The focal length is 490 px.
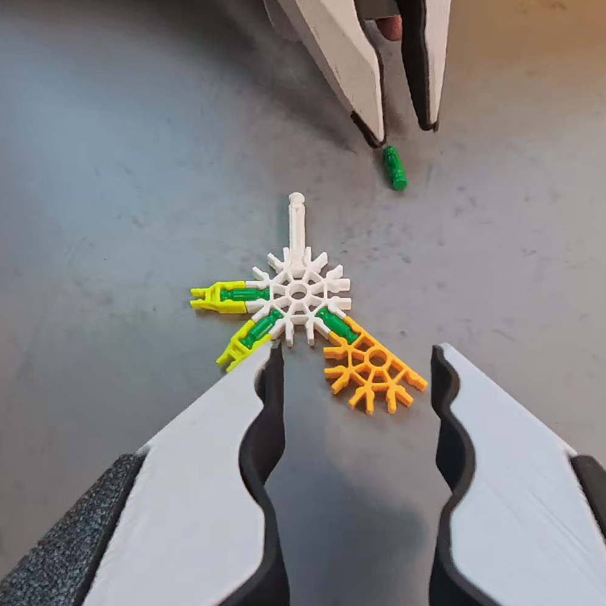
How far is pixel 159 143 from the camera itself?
0.740 ft

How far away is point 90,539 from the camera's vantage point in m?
0.07

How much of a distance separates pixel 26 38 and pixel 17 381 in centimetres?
15.8

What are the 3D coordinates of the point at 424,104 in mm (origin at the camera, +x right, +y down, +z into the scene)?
(49, -71, 203)

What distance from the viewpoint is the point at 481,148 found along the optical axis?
0.716 ft

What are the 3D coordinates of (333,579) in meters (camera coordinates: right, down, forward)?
(0.010, 0.087, 0.139)

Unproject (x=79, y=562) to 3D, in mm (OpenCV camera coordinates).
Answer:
(-33, 39, 71)

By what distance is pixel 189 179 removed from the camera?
0.22m

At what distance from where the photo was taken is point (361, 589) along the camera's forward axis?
137 mm

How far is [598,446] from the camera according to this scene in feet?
0.50

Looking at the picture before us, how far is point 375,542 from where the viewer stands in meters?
0.14

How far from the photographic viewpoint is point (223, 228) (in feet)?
0.67

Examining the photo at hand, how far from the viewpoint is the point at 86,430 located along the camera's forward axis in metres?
0.17
